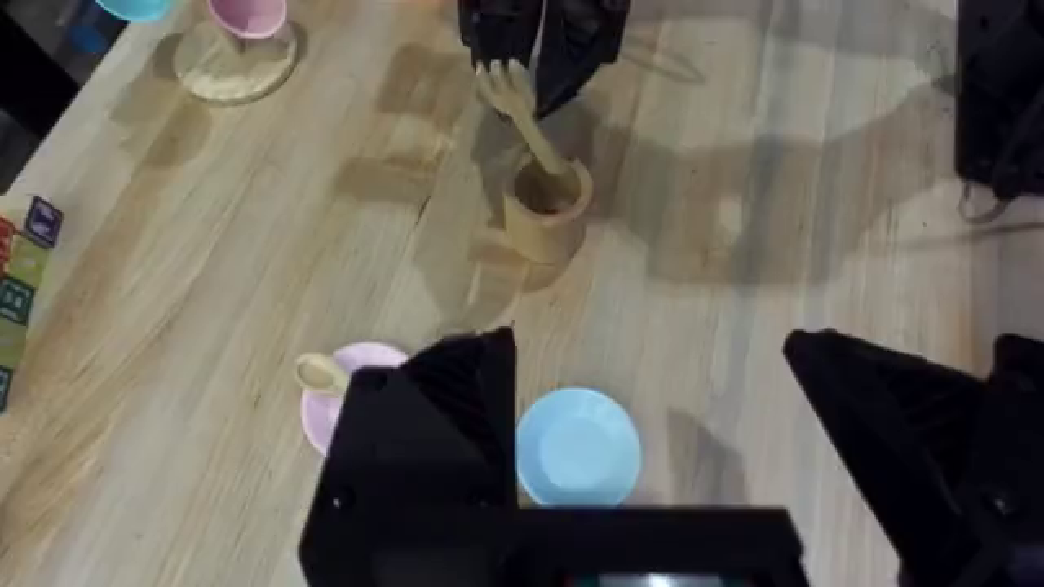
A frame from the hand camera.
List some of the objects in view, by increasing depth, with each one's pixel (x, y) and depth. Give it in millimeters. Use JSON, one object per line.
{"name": "light blue plate", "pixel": [576, 445], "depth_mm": 370}
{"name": "pink plate", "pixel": [320, 411], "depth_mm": 378}
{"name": "wooden spoon", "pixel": [315, 372], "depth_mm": 382}
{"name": "wooden cup", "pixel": [544, 214], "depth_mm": 427}
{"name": "round wooden coaster", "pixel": [212, 66], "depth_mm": 490}

